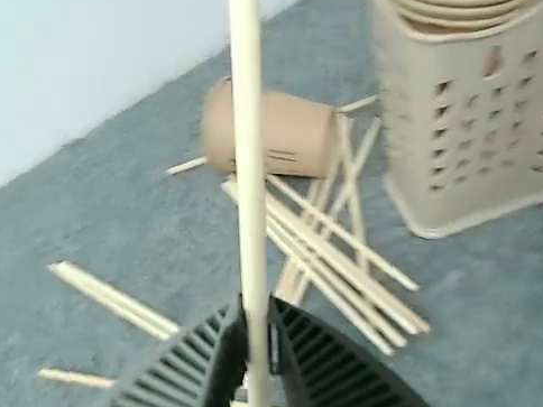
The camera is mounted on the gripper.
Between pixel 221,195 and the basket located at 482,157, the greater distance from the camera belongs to pixel 221,195.
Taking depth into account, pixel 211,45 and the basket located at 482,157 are 34.7 centimetres apart.
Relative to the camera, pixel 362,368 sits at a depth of 9.7 centimetres.
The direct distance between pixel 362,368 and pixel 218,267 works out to 25.4 centimetres.
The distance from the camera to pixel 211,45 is 54.8 centimetres.
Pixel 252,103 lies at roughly 10.9 centimetres from the camera.
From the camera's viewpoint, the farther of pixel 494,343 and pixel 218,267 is pixel 218,267.
